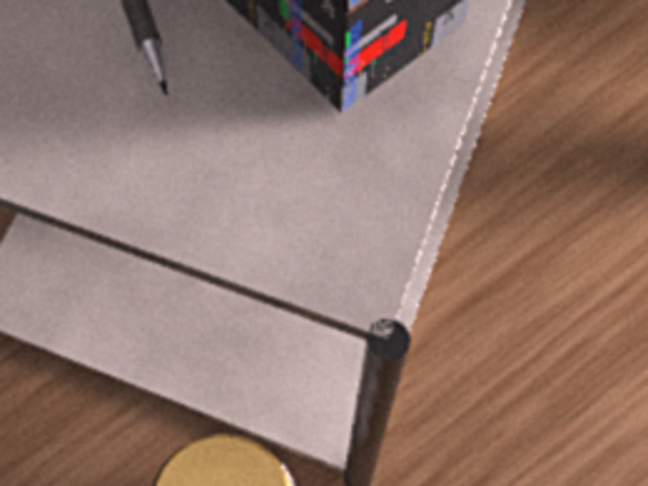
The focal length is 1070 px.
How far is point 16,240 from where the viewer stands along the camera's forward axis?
24.60 inches

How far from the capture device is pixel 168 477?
444 millimetres

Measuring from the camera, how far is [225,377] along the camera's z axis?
595 mm

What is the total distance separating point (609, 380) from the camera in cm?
61.1
